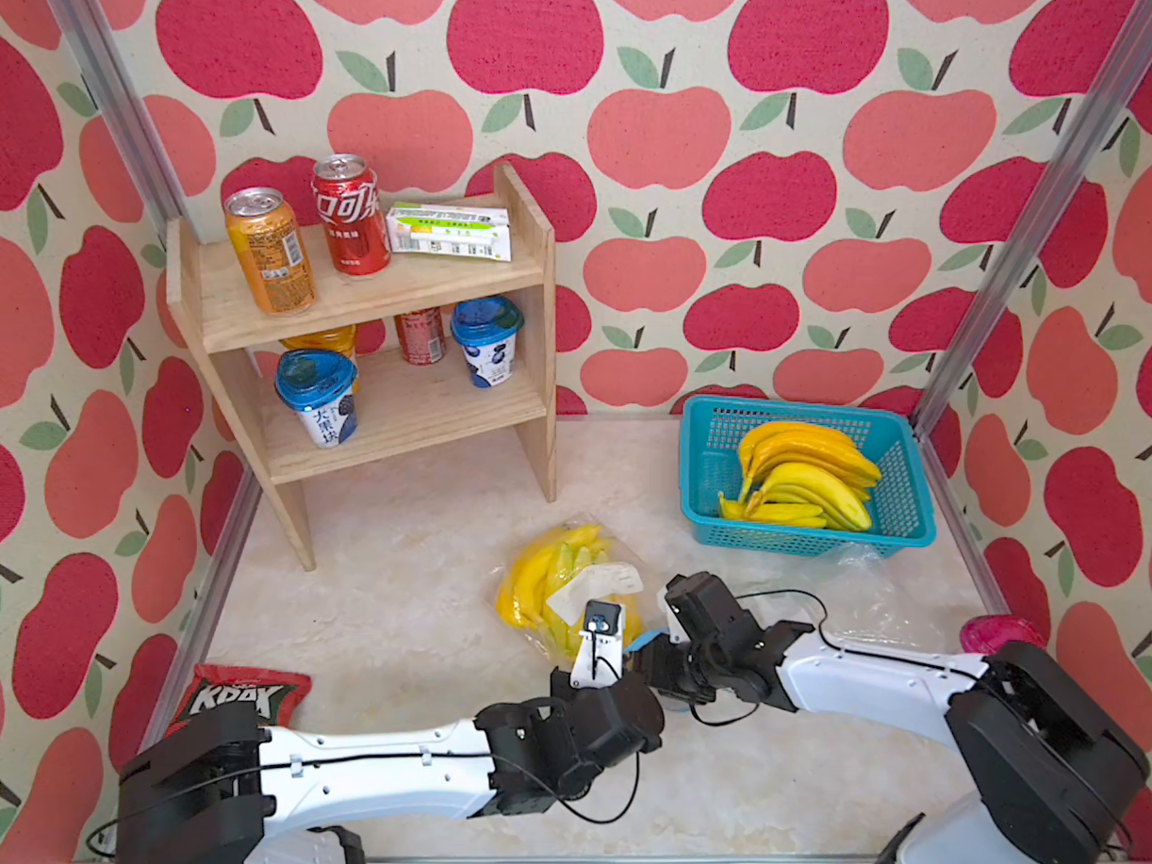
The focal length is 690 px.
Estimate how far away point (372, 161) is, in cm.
92.7
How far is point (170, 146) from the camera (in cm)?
90.3
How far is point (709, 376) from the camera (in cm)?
121.5
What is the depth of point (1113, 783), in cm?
46.2
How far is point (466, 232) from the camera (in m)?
0.78
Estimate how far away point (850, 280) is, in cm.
107.1
